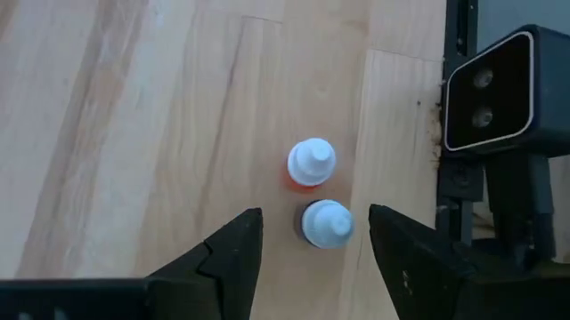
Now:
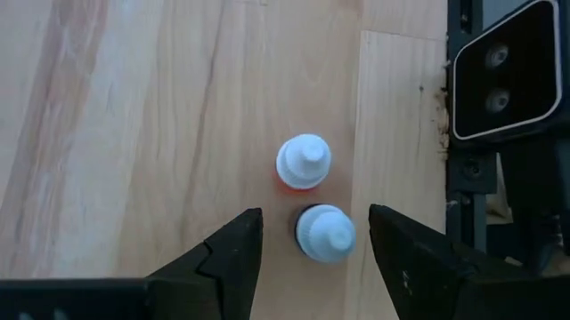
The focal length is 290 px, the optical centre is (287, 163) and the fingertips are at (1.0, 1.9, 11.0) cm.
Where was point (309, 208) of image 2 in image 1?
[314, 203]
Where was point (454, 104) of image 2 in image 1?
[446, 118]
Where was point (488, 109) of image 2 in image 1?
[474, 125]
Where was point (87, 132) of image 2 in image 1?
[120, 126]
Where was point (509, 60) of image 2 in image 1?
[493, 83]
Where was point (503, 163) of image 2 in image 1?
[487, 174]
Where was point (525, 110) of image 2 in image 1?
[504, 127]
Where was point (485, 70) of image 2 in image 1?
[474, 90]
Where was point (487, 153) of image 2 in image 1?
[474, 164]
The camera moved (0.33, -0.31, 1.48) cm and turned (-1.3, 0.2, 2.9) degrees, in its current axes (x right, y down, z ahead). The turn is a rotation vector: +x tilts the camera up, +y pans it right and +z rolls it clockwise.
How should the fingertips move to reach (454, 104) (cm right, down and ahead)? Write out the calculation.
Same point in image 1: (446, 118)
Lens distortion: small
Corrected for the turn = (446, 118) rotated by (1.3, -0.2, -2.9) degrees = (443, 103)
Disparity in x = 443 − 454 = -11 px
Pixels from centre = 443 − 287 = 156 px
Depth = (focal length × move right − pixels from centre × move ahead) ÷ disparity = (290 × 0.33 − 156 × 1.48) ÷ (-11) = (95.7 − 230.88) ÷ (-11) = -135.18 ÷ (-11) = 12.3 cm
Right of the camera = (x − centre x) × depth ÷ focal length = (454 − 287) × 12.3 ÷ 290 = 7.1 cm
Down from the camera = (y − centre y) × depth ÷ focal length = (104 − 163) × 12.3 ÷ 290 = -2.5 cm
From the fingertips = (right, down, depth) − fingertips = (7.1, -2.5, 12.3) − (1.0, 1.9, 11.0) = (6.1, -4.4, 1.3) cm
Between the fingers? no
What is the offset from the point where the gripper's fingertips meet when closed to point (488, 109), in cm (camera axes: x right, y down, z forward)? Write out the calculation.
Same point in image 1: (474, 125)
Lens distortion: small
Corrected for the turn = (474, 125) rotated by (1.3, -0.2, -2.9) degrees = (471, 109)
Disparity in x = 471 − 488 = -17 px
Pixels from centre = 471 − 287 = 184 px
Depth = (focal length × move right − pixels from centre × move ahead) ÷ disparity = (290 × 0.33 − 184 × 1.48) ÷ (-17) = (95.7 − 272.32) ÷ (-17) = -176.62 ÷ (-17) = 10.4 cm
Right of the camera = (x − centre x) × depth ÷ focal length = (488 − 287) × 10.4 ÷ 290 = 7.2 cm
Down from the camera = (y − centre y) × depth ÷ focal length = (109 − 163) × 10.4 ÷ 290 = -1.9 cm
From the fingertips = (right, down, depth) − fingertips = (7.2, -1.9, 10.4) − (1.0, 1.9, 11.0) = (6.2, -3.8, -0.6) cm
Between the fingers? no
